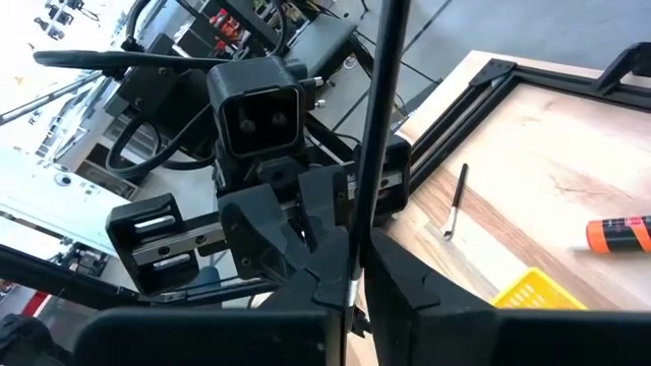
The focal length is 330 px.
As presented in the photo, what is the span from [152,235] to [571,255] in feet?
1.37

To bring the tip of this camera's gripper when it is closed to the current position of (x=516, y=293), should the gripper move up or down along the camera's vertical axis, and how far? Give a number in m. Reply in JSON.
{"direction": "down", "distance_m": 0.095}

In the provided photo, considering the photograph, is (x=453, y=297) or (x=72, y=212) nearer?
(x=453, y=297)

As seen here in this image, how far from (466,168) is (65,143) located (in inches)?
184.70

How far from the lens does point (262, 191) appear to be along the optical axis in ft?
0.59

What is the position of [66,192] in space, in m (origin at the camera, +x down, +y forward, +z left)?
(0.083, 3.638, 2.880)

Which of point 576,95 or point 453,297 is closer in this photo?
point 453,297

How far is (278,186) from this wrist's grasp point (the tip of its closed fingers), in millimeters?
96

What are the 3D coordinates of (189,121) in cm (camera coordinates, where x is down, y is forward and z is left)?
(-4.5, 23.4, 9.7)

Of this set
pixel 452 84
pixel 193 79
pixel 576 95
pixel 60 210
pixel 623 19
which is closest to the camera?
pixel 193 79

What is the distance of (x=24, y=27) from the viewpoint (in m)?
3.43

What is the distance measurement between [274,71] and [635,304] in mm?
386

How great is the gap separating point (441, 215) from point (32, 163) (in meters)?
4.46

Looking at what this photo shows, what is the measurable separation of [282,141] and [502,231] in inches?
14.51

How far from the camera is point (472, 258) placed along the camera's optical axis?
0.45m

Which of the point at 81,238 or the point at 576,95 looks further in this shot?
the point at 81,238

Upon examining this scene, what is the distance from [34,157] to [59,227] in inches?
31.40

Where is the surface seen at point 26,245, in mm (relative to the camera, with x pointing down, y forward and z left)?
(641, 3481, 3176)

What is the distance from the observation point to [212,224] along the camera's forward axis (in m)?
0.19

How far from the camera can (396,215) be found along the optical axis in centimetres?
60.4

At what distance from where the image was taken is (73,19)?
360.4 centimetres

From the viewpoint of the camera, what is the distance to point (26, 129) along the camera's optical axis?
143.04 inches

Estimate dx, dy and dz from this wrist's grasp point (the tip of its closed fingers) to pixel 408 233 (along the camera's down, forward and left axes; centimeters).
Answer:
(6.3, 45.1, -13.0)

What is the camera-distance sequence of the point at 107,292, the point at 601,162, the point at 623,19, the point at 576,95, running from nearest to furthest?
1. the point at 601,162
2. the point at 576,95
3. the point at 107,292
4. the point at 623,19

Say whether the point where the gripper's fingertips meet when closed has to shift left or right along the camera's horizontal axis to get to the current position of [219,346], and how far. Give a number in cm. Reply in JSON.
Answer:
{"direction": "left", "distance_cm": 2.2}

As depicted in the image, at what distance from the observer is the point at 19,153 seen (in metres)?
3.45

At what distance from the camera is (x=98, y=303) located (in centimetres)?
53.4
